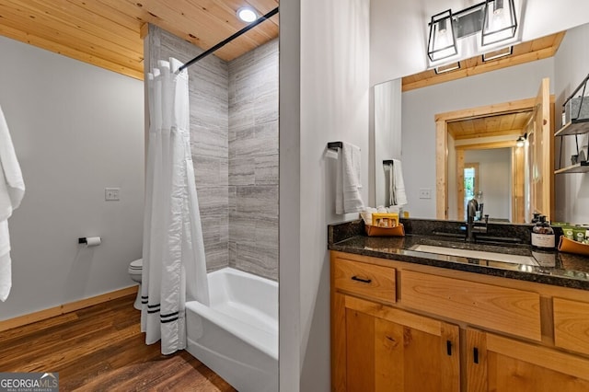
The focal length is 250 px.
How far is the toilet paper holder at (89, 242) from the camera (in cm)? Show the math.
Opposite edges: (77, 242), (101, 240)
Actual span: about 23.8 cm
Span in pixels = sqrt((101 - 77)^2 + (242 - 240)^2) = 24 px
Depth = focal length * actual span / span in pixels = 250 * 23.8 / 24 = 247.9 cm
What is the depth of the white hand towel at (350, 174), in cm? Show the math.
Opposite edges: (347, 142), (350, 213)
Actual span: about 35.9 cm
Span in pixels = sqrt((350 - 347)^2 + (213 - 142)^2) = 71 px
Depth = focal length * actual span / span in pixels = 250 * 35.9 / 71 = 126.4 cm
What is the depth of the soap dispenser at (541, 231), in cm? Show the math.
Opposite edges: (541, 214), (541, 249)
Actual span: about 15.8 cm
Span in pixels = 249 - 214 = 35 px
Depth = focal length * actual span / span in pixels = 250 * 15.8 / 35 = 112.9 cm
